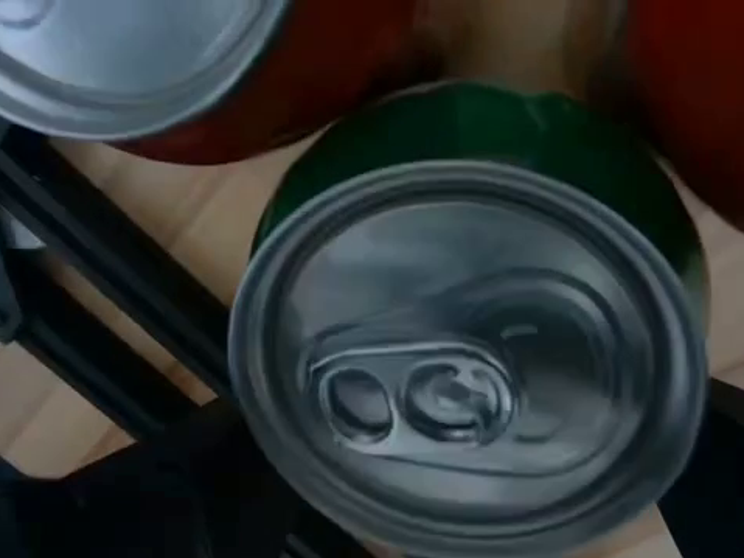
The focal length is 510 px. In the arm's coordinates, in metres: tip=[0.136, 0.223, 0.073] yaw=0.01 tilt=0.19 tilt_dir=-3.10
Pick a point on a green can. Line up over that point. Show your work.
Green can: at (468, 342)
Spot straight below the gripper: (463, 372)
Offset right in the picture ≈ 0.004 m
Offset up in the picture ≈ 0.029 m
Picture right, in the arm's axes = (cos(yaw), sin(yaw)) = (cos(0.01), sin(0.01)) = (1.000, 0.010)
Picture up, in the arm's axes = (-sin(yaw), cos(yaw)) = (-0.010, 1.000)
Move = offset right × picture right + offset up × picture up = 0.004 × (1.000, 0.010) + 0.029 × (-0.010, 1.000) = (0.004, 0.029) m
Target = tip + move = (0.136, 0.223) + (0.004, 0.029) = (0.140, 0.252) m
Length of the move = √(0.004² + 0.029²) = 0.029 m
Already lined up (within 0.02 m)? 0.029 ≥ 0.02, so no
